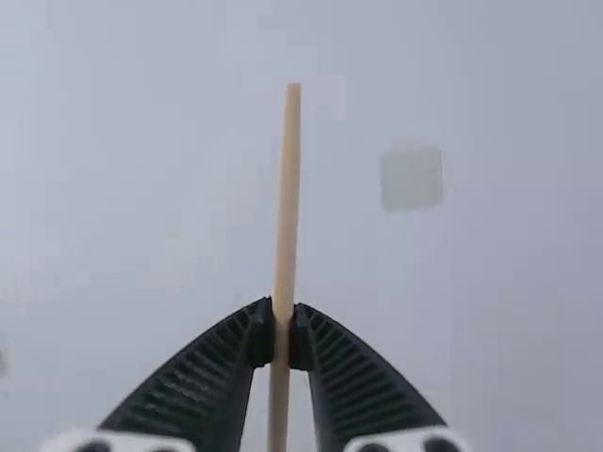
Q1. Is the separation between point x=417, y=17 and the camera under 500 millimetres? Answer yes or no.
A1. Yes

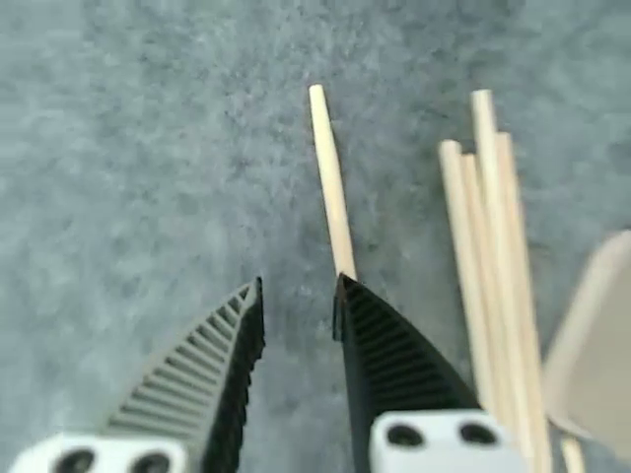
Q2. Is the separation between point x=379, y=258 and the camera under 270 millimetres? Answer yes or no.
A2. Yes

